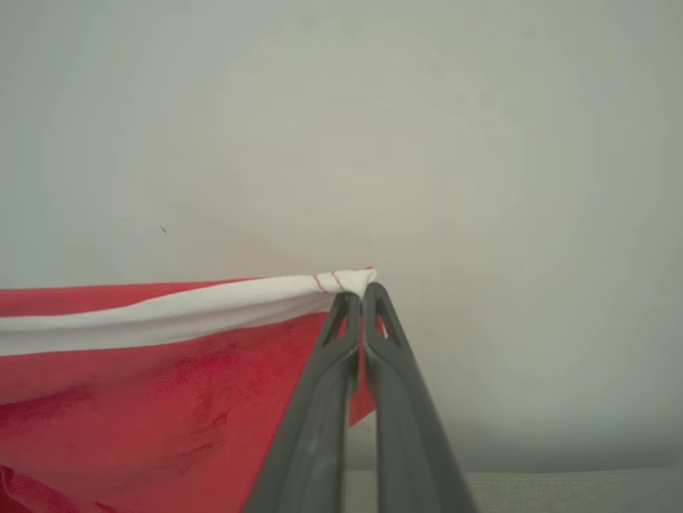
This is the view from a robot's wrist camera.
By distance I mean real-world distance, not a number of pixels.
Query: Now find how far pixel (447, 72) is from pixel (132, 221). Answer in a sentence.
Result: Measured in 3D, the distance from pixel (132, 221) to pixel (447, 72) is 33.4 centimetres.
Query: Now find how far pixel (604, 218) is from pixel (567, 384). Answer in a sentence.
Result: Measured in 3D, the distance from pixel (567, 384) to pixel (604, 218) is 19.7 centimetres.
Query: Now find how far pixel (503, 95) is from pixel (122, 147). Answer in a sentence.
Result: Measured in 3D, the distance from pixel (122, 147) to pixel (503, 95) is 33.6 centimetres.
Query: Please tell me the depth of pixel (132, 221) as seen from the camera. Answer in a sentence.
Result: Along the camera's viewing axis, pixel (132, 221) is 37.7 centimetres out.
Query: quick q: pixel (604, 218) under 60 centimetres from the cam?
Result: Yes
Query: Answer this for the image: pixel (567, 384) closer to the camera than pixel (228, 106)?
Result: No
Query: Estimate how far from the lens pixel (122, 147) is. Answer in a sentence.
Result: Pixel (122, 147) appears at a camera distance of 33.9 centimetres.
